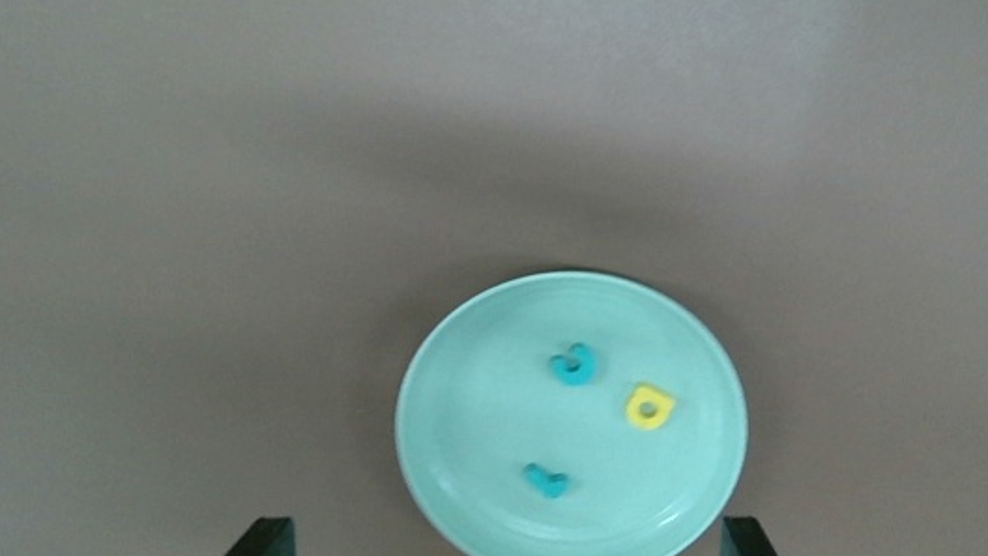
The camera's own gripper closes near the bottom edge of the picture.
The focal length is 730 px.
Is the green plate located at x=476, y=403 less than 500 mm from where the fingers end? Yes or no? Answer: yes
